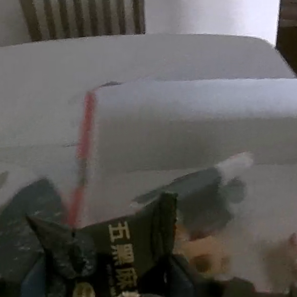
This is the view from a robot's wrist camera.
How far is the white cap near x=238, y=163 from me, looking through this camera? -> 31.0cm.
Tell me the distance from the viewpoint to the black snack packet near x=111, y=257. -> 13.1cm.
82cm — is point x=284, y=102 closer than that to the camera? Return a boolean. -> True
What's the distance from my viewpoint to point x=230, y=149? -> 39.1cm.
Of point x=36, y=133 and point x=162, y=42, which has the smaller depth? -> Point x=36, y=133.
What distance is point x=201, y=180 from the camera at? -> 30.3cm.
